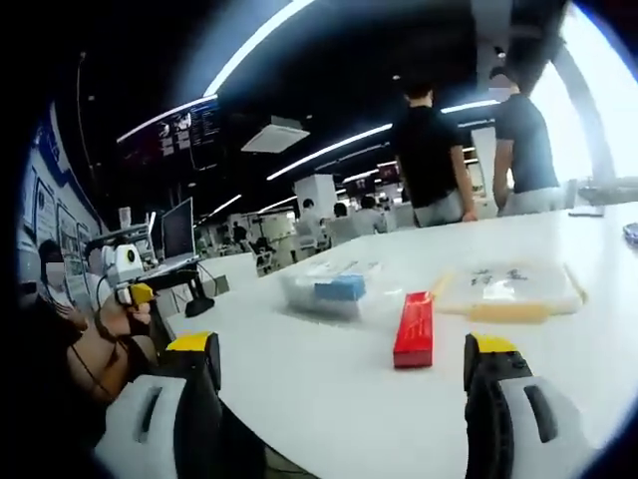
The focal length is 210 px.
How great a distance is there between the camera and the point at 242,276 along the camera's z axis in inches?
77.75

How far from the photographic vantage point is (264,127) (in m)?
2.81

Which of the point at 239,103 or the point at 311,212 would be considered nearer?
the point at 239,103

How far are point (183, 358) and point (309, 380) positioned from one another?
168 millimetres

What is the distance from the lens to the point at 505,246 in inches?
17.44

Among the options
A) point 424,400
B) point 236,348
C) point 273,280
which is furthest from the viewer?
point 273,280

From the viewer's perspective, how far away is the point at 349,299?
1.033ft

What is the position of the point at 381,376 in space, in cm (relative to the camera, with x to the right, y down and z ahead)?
(4.5, 13.8, 18.0)

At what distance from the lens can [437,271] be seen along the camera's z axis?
1.406 feet

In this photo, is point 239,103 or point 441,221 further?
point 239,103

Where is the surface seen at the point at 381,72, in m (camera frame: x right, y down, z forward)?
(0.618, -2.381, 2.205)

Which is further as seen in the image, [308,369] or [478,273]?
[478,273]

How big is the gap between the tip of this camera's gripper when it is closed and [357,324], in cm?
18.5

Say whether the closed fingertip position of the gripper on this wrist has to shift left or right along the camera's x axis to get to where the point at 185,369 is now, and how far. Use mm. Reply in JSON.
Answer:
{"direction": "left", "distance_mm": 74}

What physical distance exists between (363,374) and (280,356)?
0.394ft

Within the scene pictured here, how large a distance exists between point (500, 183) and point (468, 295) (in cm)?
109.2

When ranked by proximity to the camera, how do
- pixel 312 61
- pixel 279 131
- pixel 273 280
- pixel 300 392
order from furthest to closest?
pixel 279 131, pixel 312 61, pixel 273 280, pixel 300 392

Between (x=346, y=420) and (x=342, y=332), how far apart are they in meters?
0.15

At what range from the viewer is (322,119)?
10.760 feet

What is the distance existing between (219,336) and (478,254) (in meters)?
0.61

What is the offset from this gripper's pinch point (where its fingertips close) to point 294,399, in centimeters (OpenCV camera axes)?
(-5.4, 10.3, 3.7)

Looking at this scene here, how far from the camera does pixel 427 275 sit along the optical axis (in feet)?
1.37

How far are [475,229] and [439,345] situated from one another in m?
0.74

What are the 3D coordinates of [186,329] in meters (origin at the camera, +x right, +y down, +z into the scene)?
(-0.338, 0.198, 0.353)

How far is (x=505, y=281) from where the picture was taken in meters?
0.25

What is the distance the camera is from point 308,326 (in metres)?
0.32

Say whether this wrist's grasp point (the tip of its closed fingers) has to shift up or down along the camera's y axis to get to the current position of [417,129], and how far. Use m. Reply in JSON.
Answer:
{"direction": "up", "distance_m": 0.655}
